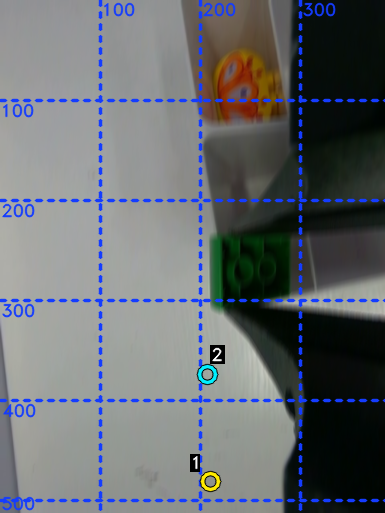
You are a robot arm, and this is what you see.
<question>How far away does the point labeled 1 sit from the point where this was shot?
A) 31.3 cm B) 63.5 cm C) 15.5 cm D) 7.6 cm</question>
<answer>A</answer>
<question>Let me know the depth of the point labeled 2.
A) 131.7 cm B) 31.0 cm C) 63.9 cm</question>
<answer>B</answer>
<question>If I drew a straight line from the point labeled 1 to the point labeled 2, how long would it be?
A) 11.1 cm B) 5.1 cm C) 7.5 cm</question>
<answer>A</answer>
